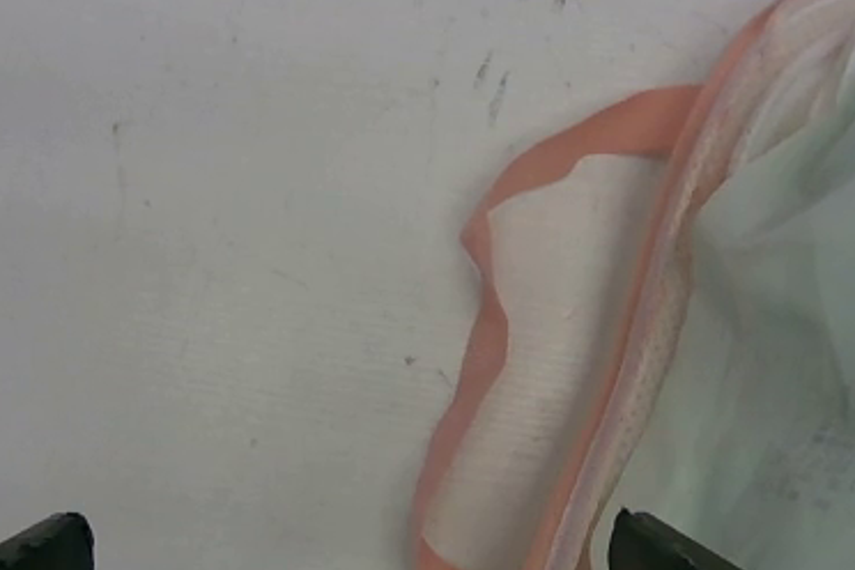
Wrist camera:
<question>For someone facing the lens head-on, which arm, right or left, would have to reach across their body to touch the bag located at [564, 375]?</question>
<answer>Right.</answer>
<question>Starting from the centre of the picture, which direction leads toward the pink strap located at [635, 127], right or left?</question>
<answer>Right.</answer>
